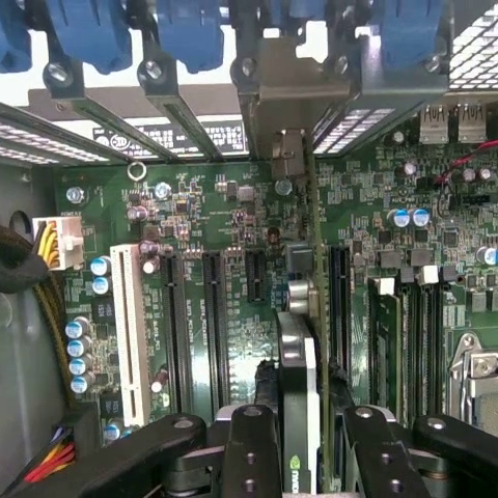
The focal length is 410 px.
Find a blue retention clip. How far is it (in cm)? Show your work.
Position in the image: (188, 31)
Edge pixels: (159, 36), (223, 36)
Span in pixels = 223 - 159 = 64 px
True span ≈ 1.2 cm
Depth = focal length × true span / span in pixels = 410 × 1.2 / 64 = 7.7 cm
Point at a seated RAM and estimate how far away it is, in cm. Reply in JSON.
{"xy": [391, 342], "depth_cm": 18.2}
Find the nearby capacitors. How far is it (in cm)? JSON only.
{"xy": [76, 353], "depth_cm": 19.5}
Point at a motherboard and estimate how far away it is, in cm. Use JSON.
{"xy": [488, 208], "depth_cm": 20.4}
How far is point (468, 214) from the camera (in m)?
0.205
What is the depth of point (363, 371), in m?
0.209
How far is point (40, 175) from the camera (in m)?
0.191
